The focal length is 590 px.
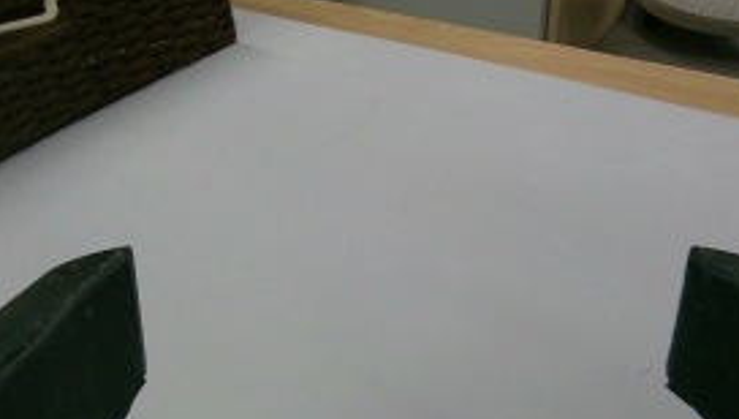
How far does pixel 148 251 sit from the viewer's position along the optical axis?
0.33 metres

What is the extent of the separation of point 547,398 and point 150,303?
0.643 ft

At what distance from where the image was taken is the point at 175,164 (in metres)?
0.40

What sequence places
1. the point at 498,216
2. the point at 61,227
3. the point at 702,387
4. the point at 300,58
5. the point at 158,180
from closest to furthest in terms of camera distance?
the point at 702,387
the point at 498,216
the point at 61,227
the point at 158,180
the point at 300,58

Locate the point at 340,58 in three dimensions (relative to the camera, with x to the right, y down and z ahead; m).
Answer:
(-0.025, -0.127, 0.503)

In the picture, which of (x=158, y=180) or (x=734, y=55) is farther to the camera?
(x=734, y=55)

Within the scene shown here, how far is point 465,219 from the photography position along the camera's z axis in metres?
0.33

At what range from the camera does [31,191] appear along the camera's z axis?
388mm

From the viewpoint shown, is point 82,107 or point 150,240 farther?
point 82,107

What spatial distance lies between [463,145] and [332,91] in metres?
0.12

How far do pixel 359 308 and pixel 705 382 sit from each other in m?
0.20

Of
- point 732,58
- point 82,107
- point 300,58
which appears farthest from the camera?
point 732,58

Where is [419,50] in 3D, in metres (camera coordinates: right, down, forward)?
(0.041, -0.133, 0.502)

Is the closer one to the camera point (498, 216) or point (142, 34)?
point (498, 216)

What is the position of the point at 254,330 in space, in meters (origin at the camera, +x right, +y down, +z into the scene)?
(-0.055, 0.058, 0.279)

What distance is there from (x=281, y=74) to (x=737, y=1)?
1680 millimetres

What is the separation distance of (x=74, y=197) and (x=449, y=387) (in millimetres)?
274

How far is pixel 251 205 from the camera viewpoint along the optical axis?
13.98 inches

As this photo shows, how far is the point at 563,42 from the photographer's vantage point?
1.58 meters

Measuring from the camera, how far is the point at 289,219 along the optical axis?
1.120ft

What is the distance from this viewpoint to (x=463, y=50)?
0.53 m

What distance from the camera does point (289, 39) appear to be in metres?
0.54

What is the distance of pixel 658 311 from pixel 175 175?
0.29 m
